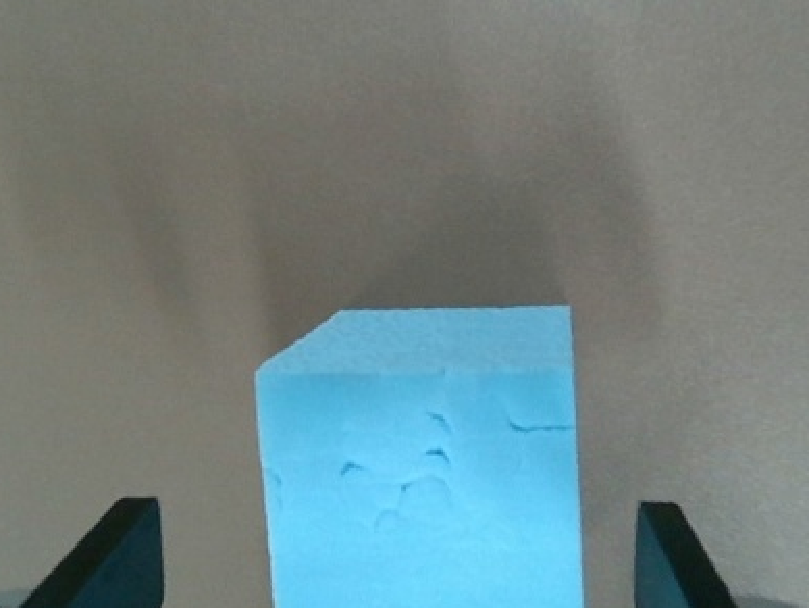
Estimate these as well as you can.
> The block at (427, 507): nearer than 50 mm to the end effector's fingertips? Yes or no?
Yes.
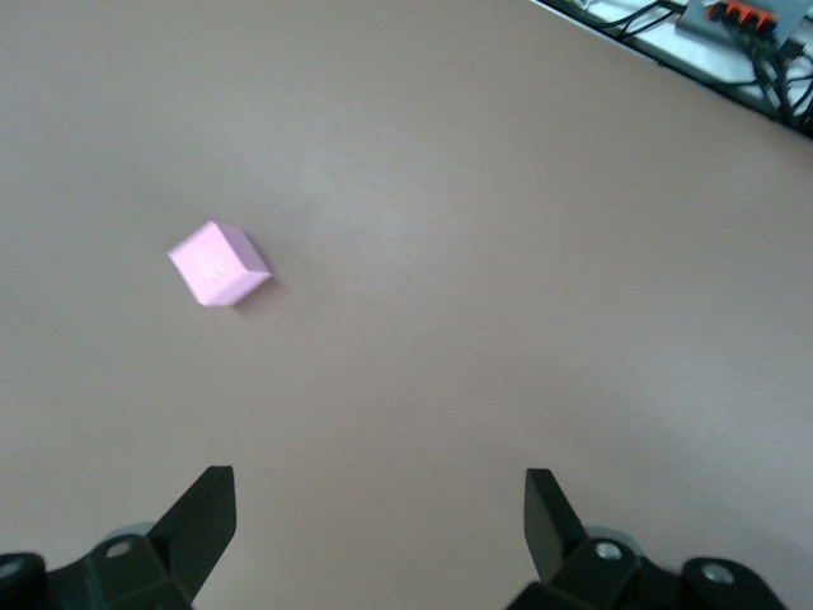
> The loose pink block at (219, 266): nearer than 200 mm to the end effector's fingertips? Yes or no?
No.
